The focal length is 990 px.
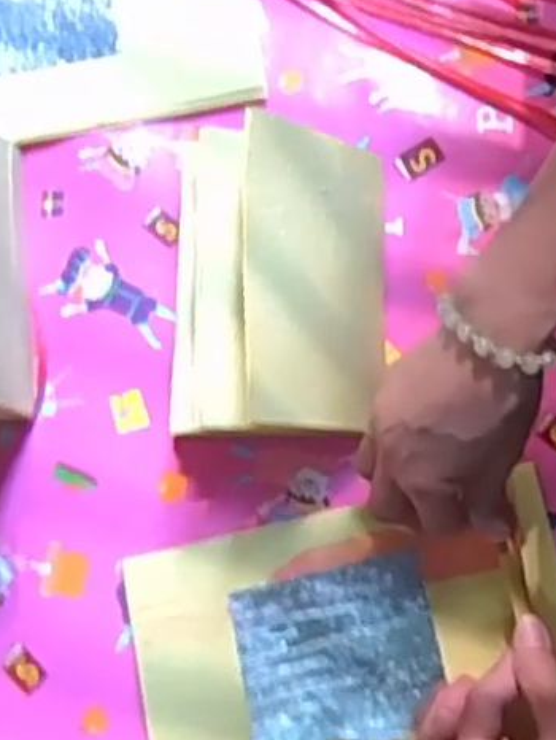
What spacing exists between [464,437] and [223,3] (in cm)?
32.2

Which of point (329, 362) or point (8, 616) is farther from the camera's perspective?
point (8, 616)

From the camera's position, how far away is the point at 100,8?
1.999 feet

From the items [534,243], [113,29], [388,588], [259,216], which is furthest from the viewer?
[113,29]

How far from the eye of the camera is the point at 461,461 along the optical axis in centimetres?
45.4

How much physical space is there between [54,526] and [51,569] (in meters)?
0.022

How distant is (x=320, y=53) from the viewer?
1.947ft

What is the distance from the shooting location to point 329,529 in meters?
0.555

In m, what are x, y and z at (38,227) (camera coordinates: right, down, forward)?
(-0.143, -0.086, 0.603)

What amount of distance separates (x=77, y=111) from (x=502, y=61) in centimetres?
26.1

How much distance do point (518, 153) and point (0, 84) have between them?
1.048ft

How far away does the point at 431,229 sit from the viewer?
1.887 feet

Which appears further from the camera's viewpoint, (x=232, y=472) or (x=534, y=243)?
(x=232, y=472)

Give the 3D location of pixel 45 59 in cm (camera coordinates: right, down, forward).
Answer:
(-14.5, -19.3, 61.1)

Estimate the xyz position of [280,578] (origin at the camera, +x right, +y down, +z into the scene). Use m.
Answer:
(0.003, 0.110, 0.556)

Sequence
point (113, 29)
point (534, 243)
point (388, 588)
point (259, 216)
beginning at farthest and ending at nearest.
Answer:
point (113, 29) → point (388, 588) → point (259, 216) → point (534, 243)

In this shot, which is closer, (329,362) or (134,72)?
(329,362)

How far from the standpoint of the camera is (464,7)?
1.904 ft

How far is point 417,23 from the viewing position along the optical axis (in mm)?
585

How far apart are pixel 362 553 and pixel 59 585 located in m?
0.165

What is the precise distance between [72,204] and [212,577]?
230 mm

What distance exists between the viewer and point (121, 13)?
607 mm

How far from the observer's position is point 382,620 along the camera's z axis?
546mm
